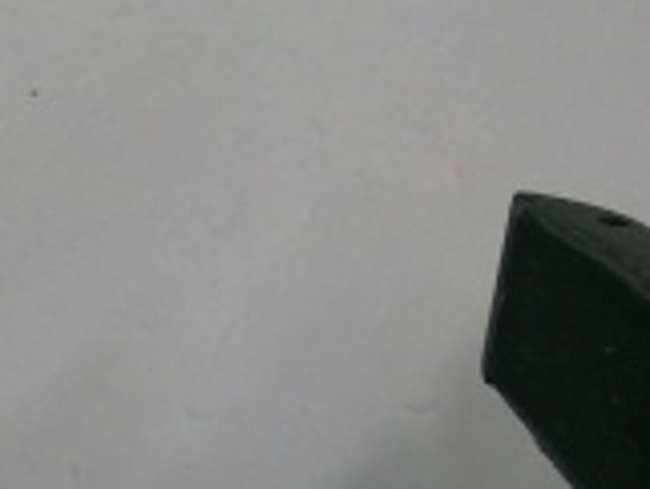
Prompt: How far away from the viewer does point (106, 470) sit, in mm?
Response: 137 mm

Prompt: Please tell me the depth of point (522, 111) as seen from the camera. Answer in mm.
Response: 169 mm

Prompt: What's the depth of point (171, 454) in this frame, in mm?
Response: 137 mm

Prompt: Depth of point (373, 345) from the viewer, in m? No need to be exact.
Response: 0.14 m

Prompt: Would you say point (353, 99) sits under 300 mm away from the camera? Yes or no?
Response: yes

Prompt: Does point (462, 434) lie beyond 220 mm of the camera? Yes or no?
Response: no

